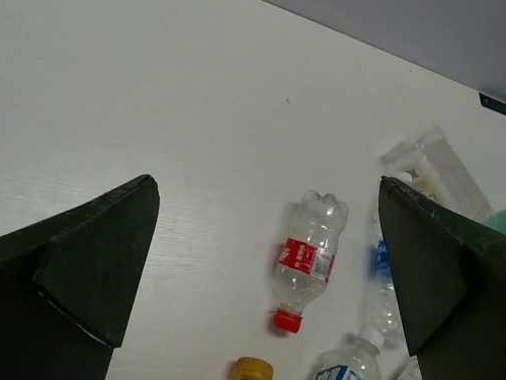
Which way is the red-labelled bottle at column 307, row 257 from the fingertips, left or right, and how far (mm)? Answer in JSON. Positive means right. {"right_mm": 34}
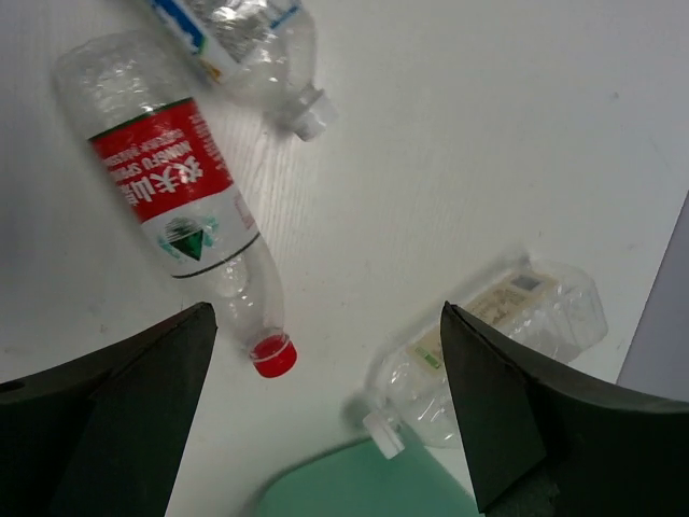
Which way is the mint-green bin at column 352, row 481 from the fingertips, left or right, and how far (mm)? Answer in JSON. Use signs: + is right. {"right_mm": 13}
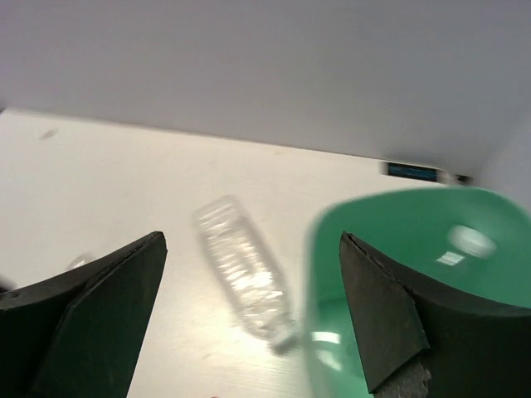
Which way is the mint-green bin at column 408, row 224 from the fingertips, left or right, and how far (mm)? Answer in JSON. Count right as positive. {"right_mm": 158}
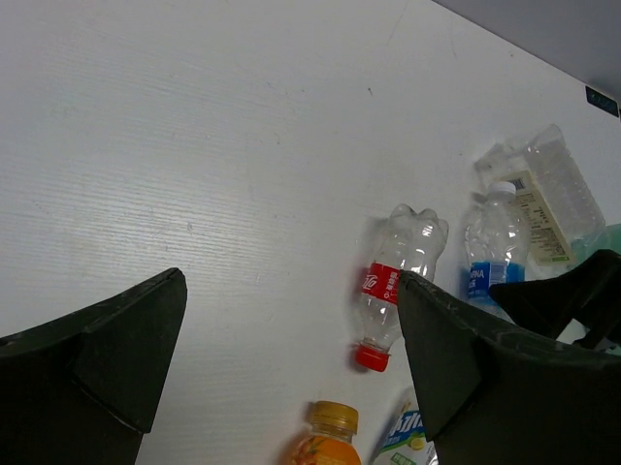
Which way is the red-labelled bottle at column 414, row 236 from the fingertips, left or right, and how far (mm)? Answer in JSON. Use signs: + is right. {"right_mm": 108}
